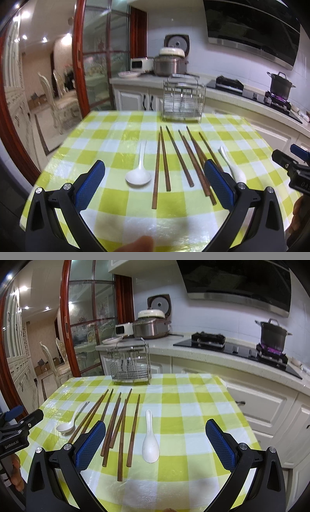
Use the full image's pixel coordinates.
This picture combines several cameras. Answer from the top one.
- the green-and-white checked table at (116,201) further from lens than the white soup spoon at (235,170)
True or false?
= false
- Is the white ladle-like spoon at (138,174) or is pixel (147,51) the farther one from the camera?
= pixel (147,51)
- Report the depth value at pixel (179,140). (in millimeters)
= 363
